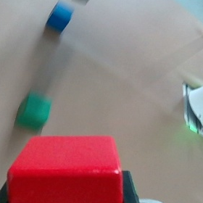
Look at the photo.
The distance between the camera and the blue cube at (59, 17) comes out to 73.7 cm.
Measured from the camera, the surface at (161, 127) is 82.3 cm away.
The distance from the camera to the surface at (195, 100) is 95.6 cm.
Looking at the surface at (138, 94) and the surface at (35, 28), the camera sits closer to the surface at (35, 28).
The camera is separated from the surface at (71, 71) by 72.2 cm.
Of the surface at (90, 161) and the surface at (193, 169), the camera is farther from the surface at (193, 169).
Taking depth into account, the surface at (71, 71) and the blue cube at (59, 17) are 15.4 cm apart.
